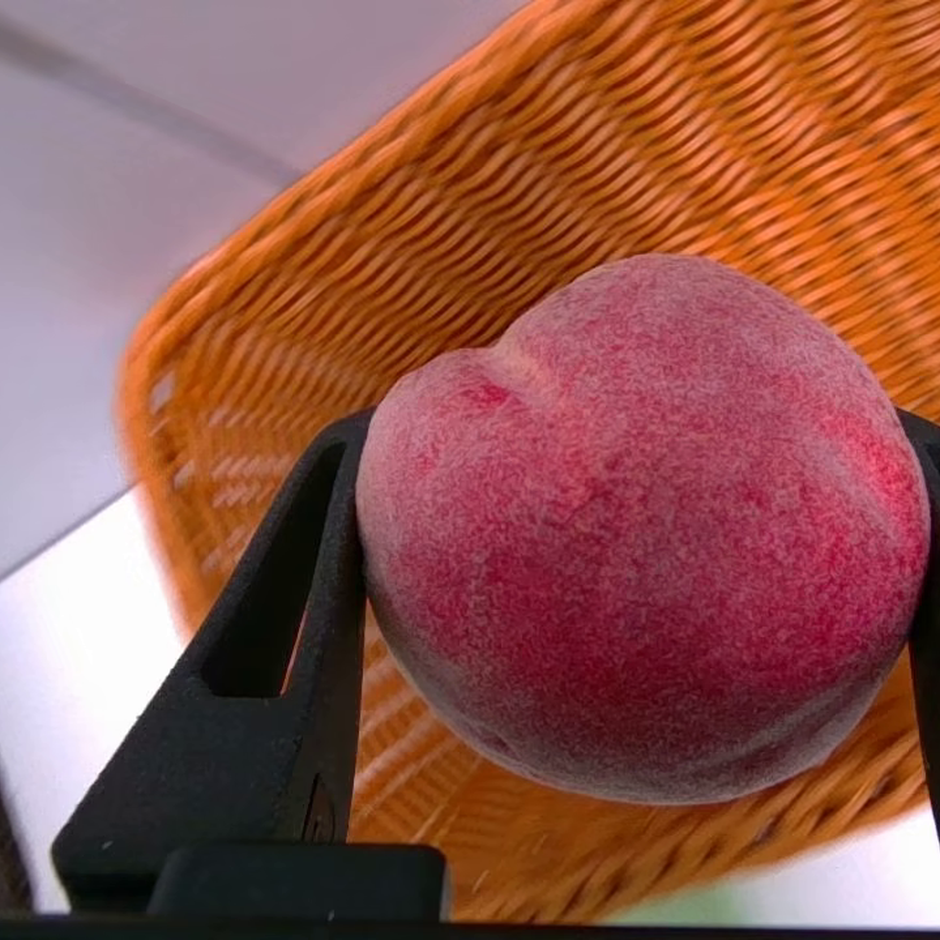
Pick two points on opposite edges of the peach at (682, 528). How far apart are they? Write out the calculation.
True size ≈ 6.4 cm
Endpoints: (413, 681), (894, 409)
Size in pixels = √((894 - 413)² + (681 - 409)²) = 553 px
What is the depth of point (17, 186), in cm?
19.5
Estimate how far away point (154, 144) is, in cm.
20.1
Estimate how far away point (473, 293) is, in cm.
27.4
